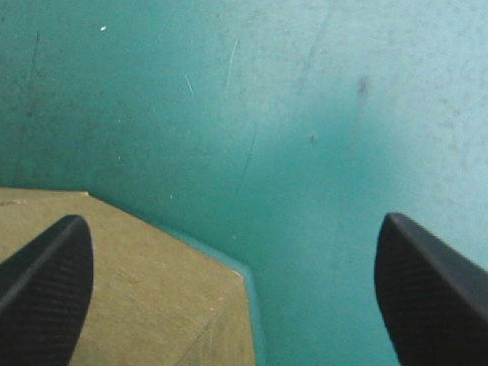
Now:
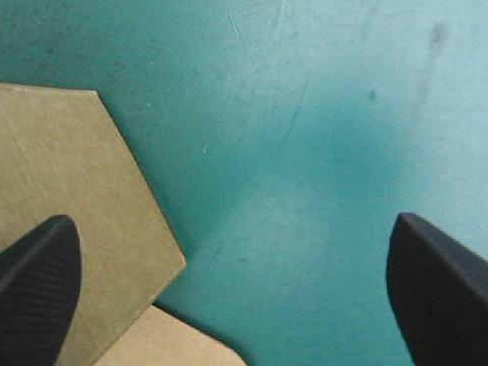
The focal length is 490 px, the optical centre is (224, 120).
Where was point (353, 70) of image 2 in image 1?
[294, 119]
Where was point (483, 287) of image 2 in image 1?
on the gripper
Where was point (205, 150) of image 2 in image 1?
[171, 196]
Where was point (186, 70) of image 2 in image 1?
[150, 126]
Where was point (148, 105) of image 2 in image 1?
[119, 159]
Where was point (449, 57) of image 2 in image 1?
[374, 104]
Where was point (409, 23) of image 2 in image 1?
[338, 77]
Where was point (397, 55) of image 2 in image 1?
[330, 104]
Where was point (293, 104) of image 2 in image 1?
[245, 152]
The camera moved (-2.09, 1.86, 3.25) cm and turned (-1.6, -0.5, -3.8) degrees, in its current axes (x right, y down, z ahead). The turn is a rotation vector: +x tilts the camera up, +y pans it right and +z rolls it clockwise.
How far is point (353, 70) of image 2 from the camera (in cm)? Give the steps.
Same point in image 1: (294, 119)
Lens distortion: small
Corrected for the turn = (294, 119) rotated by (1.6, 0.5, 3.8) degrees = (299, 110)
Shift in x = 299 − 353 = -54 px
Pixels from centre = 299 − 224 = 75 px
Depth = (focal length × move right − pixels from centre × move ahead) ÷ shift = (490 × (-2.09) − 75 × 3.25) ÷ (-54) = (-1024.1 − 243.75) ÷ (-54) = -1267.85 ÷ (-54) = 23.5 cm
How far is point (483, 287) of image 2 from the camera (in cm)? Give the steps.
Same point in image 1: it moves with the camera, so can't triangulate
Depth ≈ 8.5 cm
